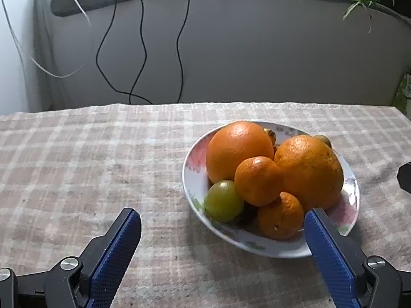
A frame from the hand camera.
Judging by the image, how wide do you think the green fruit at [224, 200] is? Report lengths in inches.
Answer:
around 1.2 inches
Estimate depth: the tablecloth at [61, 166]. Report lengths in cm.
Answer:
around 26.1 centimetres
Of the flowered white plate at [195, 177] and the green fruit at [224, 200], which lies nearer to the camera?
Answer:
the green fruit
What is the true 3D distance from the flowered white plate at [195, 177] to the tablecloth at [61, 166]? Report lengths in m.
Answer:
around 0.168 metres
